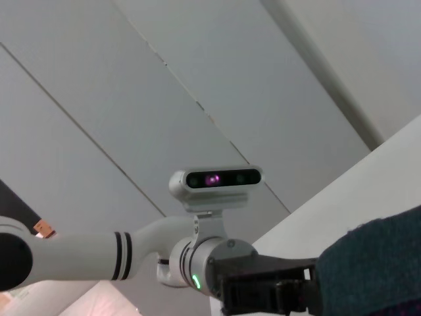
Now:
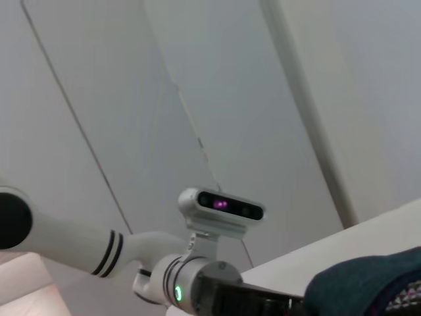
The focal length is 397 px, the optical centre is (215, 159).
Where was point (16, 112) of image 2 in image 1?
[13, 128]
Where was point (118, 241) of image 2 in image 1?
[126, 242]
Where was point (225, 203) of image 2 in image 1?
[217, 177]
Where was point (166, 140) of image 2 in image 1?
[166, 113]
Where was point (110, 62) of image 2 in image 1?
[87, 50]
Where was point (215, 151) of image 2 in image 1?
[219, 110]
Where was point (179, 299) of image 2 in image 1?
[198, 287]
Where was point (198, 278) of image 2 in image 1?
[210, 263]
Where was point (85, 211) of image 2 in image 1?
[111, 204]
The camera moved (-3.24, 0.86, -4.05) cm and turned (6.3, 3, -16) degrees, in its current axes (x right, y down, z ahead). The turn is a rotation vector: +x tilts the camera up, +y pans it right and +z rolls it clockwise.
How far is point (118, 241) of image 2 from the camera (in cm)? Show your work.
Same point in image 1: (126, 242)
Lens distortion: small
Corrected for the turn = (126, 242) rotated by (-6.3, -3, 16) degrees = (75, 258)
Disparity in x = 75 − 118 = -43 px
Pixels from centre = 75 − 215 = -140 px
Depth = (focal length × move right − pixels from centre × move ahead) / disparity = (397 × (-3.24) − (-140) × (-4.05)) / (-43) = (-1286.28 − 567) / (-43) = -1853.28 / (-43) = 43.1 cm
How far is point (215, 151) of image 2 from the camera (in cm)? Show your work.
Same point in image 1: (219, 110)
Lens distortion: small
Corrected for the turn = (219, 110) rotated by (-6.3, -3, 16) degrees = (206, 153)
Disparity in x = 206 − 215 = -9 px, too small to triangulate
Depth by eye ≈ 134.5 cm
